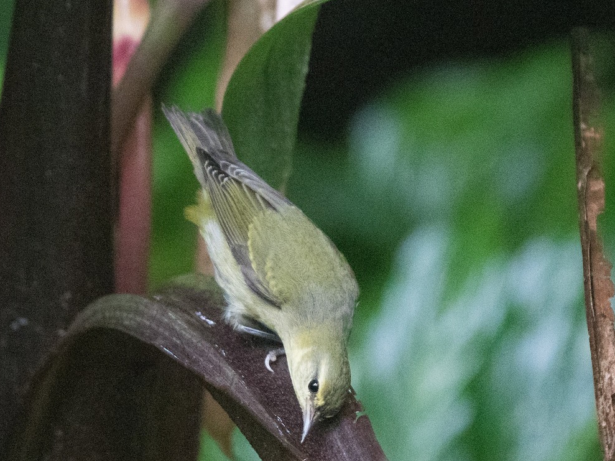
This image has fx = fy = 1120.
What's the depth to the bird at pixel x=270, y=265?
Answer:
The depth is 35.3 centimetres.
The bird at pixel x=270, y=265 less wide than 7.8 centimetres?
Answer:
yes
